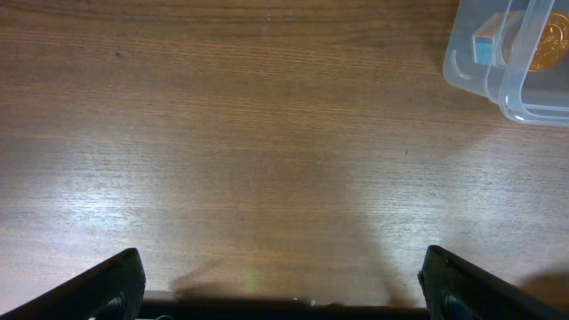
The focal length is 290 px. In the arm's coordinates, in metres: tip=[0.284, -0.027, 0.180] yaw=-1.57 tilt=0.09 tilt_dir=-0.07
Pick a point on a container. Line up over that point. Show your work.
Container: pixel (507, 63)
Where the gripper would land: (283, 123)
Offset right in the image ≈ 0.128 m
Offset up in the image ≈ 0.060 m
Image right, in the arm's axes = (cos(yaw), sin(yaw)) = (cos(-1.57), sin(-1.57)) = (0.001, -1.000)
Image up, in the arm's axes = (-sin(yaw), cos(yaw)) = (1.000, 0.001)
Move = offset right × image right + offset up × image up = 0.128 × (0.001, -1.000) + 0.060 × (1.000, 0.001) = (0.060, -0.128) m
New position = tip + move = (0.284, -0.027) + (0.060, -0.128) = (0.344, -0.155) m
Distance to move = √(0.060² + (-0.128)²) = 0.141 m
Lined up to begin with (within 0.02 m)? 0.141 ≥ 0.02, so no
